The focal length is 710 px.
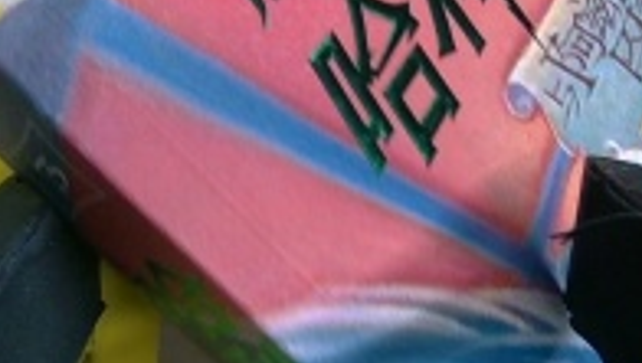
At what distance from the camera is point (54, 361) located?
0.243ft

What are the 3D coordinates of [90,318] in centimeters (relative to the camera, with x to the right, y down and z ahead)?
(-2.8, 1.7, 8.5)

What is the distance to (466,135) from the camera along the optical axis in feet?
0.30

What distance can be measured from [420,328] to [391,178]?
0.056ft

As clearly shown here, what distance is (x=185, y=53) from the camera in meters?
0.07

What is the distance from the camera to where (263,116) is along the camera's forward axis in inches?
2.91

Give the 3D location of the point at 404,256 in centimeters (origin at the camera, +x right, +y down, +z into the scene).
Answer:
(0.9, 0.8, 8.0)

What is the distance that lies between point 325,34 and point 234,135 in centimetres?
1.8

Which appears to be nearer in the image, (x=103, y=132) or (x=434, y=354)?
(x=103, y=132)

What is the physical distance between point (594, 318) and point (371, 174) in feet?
0.11

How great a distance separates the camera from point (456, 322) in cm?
8.3

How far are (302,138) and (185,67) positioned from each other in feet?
0.05

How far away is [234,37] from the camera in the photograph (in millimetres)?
74

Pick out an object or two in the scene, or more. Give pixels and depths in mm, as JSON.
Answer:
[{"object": "paperback", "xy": [430, 201], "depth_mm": 84}]

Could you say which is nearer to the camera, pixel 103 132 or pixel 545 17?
pixel 103 132

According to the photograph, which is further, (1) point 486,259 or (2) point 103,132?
(1) point 486,259

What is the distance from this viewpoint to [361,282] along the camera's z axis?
0.249ft

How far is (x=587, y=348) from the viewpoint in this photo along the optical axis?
0.09m
